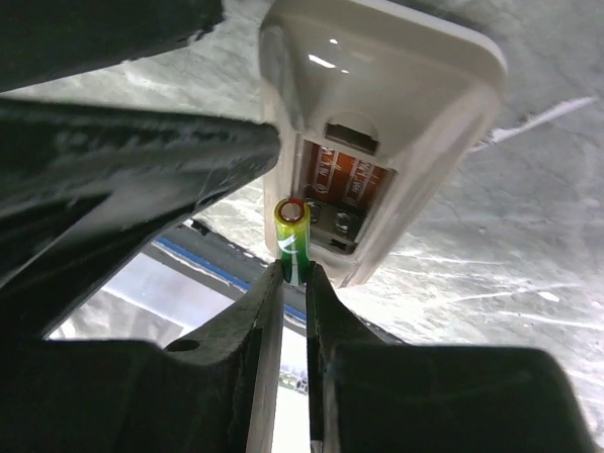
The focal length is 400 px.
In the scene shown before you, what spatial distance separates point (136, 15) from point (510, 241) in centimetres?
12.6

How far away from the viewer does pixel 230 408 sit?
0.169ft

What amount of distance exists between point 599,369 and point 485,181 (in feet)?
0.528

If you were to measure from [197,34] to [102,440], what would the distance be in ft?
0.242

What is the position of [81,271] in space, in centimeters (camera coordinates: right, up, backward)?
(-3.9, -0.8, -7.0)

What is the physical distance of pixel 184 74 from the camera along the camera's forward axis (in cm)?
12.1

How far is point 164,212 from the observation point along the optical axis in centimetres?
7.6

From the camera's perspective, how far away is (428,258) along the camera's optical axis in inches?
6.54

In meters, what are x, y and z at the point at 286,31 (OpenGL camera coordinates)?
(-0.003, 0.036, -0.073)

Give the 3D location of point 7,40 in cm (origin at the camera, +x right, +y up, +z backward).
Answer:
(-4.6, 2.9, -6.2)

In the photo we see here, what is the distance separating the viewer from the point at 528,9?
70mm

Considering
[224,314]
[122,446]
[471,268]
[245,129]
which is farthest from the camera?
[471,268]

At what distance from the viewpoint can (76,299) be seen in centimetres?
7.0

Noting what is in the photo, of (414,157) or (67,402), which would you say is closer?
(67,402)

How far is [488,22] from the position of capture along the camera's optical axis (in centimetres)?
7.4

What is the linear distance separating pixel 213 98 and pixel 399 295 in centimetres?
14.3

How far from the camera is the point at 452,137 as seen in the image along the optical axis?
0.076 meters

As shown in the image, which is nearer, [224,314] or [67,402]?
[67,402]

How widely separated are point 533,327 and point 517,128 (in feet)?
0.433

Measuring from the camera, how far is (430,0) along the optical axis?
0.075 meters

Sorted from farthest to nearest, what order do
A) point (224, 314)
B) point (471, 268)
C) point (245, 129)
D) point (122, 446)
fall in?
point (471, 268) → point (224, 314) → point (245, 129) → point (122, 446)

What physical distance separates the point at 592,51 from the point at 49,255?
0.341 feet

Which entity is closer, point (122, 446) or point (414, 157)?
point (122, 446)
